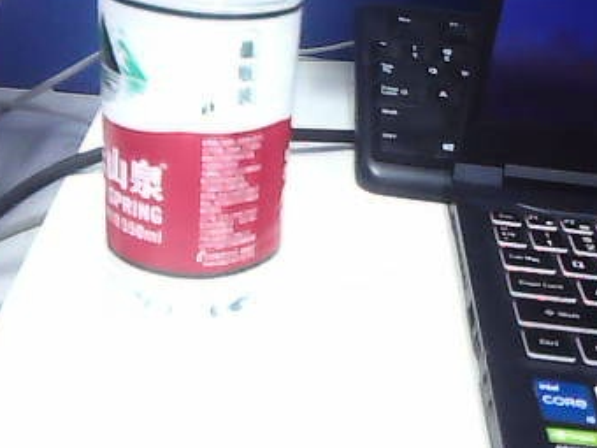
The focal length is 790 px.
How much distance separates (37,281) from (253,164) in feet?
0.377

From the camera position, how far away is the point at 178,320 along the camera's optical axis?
28.3 centimetres

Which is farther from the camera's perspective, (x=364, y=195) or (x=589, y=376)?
(x=364, y=195)

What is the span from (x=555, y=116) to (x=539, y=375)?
0.502 ft

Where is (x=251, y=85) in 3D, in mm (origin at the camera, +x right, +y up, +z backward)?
(-14, 43, -247)

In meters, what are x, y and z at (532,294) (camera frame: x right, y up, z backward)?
(0.094, -0.028, -0.315)

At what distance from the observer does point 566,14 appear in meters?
0.353

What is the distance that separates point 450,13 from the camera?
499 millimetres

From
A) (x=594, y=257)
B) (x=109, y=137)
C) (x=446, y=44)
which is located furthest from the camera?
(x=446, y=44)

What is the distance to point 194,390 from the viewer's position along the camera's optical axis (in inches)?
10.92

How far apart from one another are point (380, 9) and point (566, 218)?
0.202m

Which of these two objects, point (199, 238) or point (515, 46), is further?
point (515, 46)

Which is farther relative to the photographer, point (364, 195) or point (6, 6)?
point (6, 6)

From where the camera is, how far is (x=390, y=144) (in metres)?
0.419

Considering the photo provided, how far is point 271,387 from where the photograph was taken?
281mm

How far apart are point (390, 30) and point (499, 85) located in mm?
129

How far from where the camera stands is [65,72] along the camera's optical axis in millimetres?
566

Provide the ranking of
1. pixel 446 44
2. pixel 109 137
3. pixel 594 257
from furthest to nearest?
pixel 446 44 → pixel 594 257 → pixel 109 137

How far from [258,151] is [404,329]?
10.0cm

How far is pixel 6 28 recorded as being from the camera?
60.0cm

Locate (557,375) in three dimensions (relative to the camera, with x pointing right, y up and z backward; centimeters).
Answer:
(9.0, -5.2, -27.4)

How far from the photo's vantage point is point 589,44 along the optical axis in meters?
0.359

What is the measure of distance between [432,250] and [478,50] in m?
0.097
